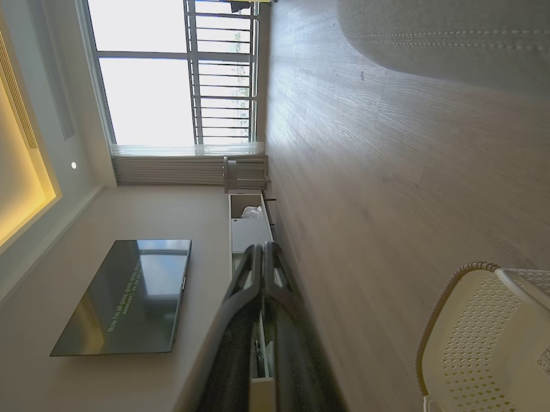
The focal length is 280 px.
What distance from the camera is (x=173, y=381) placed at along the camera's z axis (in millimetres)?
1516

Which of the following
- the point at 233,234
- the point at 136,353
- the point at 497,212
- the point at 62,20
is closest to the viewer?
the point at 497,212

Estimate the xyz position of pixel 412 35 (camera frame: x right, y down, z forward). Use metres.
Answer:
(0.114, -0.142, 0.237)

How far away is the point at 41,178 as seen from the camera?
2.662m

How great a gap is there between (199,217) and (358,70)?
221.7cm

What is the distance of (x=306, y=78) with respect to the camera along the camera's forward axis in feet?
5.421

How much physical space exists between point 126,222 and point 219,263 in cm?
118.0

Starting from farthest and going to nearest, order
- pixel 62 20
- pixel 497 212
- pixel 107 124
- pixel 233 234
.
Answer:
1. pixel 107 124
2. pixel 62 20
3. pixel 233 234
4. pixel 497 212

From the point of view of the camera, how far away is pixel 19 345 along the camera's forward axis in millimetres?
1647

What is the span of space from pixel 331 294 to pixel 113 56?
3.273m

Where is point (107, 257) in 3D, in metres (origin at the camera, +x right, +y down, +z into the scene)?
(-1.365, 0.419, 2.235)

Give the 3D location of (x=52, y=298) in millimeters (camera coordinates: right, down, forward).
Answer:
(-1615, 679, 1954)

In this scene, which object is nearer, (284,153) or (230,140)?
(284,153)

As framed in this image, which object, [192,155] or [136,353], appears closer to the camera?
[136,353]

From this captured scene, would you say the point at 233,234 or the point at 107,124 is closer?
the point at 233,234

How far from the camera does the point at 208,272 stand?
222.9 cm

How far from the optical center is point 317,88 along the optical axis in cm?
147.1

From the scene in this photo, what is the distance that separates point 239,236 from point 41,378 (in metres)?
1.430

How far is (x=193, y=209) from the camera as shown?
9.841 ft

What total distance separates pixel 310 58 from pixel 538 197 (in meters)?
1.391

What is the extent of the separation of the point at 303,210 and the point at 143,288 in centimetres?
126.5

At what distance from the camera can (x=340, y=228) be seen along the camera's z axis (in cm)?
125.7

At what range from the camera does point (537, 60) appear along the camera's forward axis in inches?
6.07
